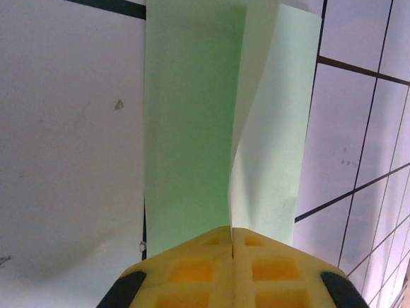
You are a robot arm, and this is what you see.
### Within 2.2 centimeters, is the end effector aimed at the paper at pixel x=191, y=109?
no

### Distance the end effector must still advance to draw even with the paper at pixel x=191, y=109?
roughly 2.9 centimeters

